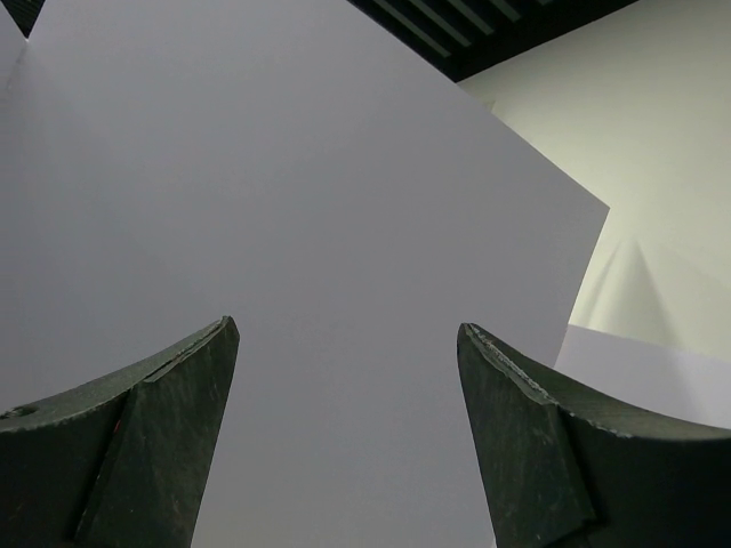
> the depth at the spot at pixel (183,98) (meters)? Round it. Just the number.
0.70
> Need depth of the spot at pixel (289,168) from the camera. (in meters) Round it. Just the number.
0.78
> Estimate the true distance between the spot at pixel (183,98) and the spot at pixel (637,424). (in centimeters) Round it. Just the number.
77
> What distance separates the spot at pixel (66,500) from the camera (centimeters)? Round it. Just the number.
7
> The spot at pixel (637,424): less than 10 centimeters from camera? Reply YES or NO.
YES
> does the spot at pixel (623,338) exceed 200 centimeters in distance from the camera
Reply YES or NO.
NO
